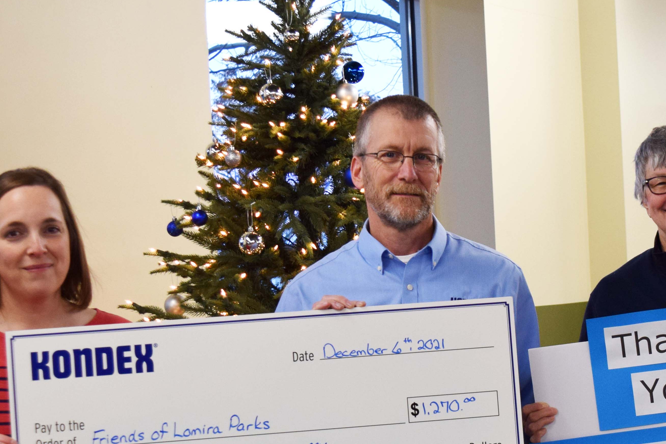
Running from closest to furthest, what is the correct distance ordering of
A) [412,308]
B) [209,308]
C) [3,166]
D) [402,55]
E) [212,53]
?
[412,308]
[209,308]
[3,166]
[212,53]
[402,55]

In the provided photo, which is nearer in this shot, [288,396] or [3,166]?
[288,396]

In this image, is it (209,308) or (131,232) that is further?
(131,232)

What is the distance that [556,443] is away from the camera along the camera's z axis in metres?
1.91

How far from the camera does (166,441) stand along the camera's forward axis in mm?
1861

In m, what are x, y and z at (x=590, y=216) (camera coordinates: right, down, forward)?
(1.25, -0.03, 5.09)

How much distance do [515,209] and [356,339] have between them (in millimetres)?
3010

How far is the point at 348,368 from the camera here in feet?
6.11

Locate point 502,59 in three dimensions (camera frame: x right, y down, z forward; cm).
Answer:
(76, -72, 476)

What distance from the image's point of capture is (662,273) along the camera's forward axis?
207cm

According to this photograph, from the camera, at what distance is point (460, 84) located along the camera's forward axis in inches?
189

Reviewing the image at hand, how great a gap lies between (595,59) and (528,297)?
328cm

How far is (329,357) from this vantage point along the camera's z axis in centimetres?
187

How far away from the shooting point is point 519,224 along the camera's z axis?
4.76 metres

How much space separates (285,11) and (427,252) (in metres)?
1.05

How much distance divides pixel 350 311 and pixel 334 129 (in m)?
0.97

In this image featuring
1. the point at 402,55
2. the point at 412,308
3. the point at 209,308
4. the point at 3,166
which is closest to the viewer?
the point at 412,308

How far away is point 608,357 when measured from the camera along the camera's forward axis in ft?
6.28

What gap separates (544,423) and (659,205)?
1.61 ft

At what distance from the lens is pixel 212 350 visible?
73.9 inches

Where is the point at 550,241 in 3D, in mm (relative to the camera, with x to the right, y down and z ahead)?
(1013, 89, 4903)

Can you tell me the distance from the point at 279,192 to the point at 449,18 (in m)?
2.37

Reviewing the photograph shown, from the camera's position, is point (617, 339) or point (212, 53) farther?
point (212, 53)
